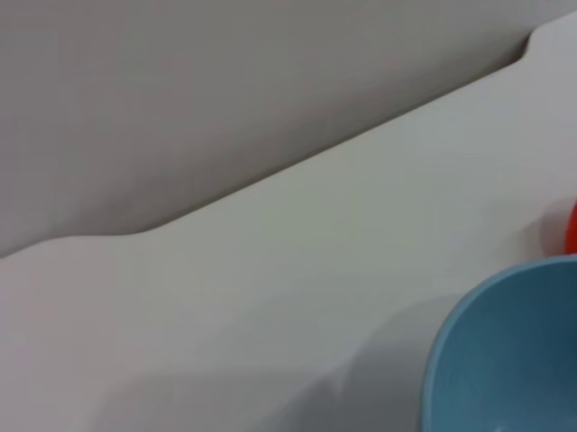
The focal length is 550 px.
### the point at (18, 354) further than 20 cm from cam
yep

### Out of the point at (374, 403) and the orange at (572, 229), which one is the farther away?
the orange at (572, 229)

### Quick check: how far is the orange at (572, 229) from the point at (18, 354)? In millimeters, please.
about 282 mm

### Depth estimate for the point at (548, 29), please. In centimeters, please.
about 44.3 cm

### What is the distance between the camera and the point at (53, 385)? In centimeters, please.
about 23.9 cm

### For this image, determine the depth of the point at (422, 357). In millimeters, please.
about 253 mm

